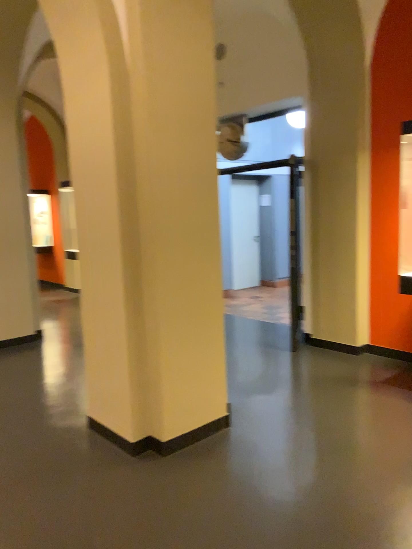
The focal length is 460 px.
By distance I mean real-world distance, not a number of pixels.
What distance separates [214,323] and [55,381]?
1.86 metres

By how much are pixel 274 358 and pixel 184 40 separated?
2.99m

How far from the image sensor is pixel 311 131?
4641 millimetres

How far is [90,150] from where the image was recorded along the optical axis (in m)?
2.81

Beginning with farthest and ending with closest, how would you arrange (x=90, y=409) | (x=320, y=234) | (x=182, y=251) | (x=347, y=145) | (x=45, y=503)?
(x=320, y=234) → (x=347, y=145) → (x=90, y=409) → (x=182, y=251) → (x=45, y=503)

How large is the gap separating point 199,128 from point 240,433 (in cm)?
196

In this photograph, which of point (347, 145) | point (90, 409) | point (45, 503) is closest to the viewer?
point (45, 503)

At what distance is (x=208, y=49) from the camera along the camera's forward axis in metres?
2.77

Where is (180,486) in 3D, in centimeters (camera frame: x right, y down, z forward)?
(-13, 116, 243)

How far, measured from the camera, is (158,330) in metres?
2.71

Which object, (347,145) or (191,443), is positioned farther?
(347,145)

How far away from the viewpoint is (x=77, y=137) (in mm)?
2836

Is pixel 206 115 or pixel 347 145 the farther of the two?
pixel 347 145

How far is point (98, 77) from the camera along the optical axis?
265 cm

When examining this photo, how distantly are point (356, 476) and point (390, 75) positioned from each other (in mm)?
3469

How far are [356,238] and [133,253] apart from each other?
2555 millimetres

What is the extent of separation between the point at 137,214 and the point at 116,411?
128 cm

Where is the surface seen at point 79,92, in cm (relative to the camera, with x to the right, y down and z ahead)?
(-75, -106, 275)

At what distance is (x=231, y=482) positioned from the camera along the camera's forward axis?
245cm

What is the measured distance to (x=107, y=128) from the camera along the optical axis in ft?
8.82

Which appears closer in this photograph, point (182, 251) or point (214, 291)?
point (182, 251)

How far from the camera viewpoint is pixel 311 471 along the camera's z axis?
2.51 metres

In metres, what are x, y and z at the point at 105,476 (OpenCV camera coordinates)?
(-0.56, 1.16, 2.55)
